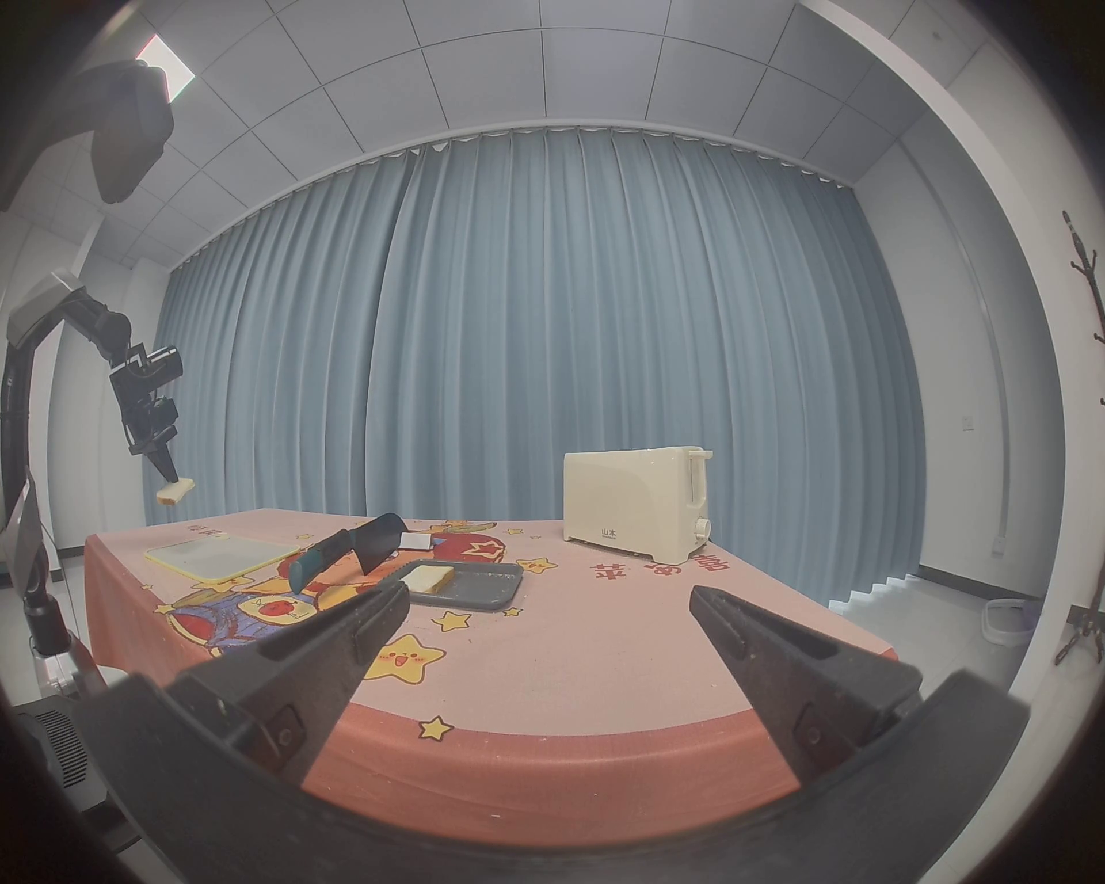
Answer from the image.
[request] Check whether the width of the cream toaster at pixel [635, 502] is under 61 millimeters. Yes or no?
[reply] No.
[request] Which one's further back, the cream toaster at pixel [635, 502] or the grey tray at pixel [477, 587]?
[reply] cream toaster
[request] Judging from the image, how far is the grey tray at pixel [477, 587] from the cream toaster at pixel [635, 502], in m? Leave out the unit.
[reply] 0.239
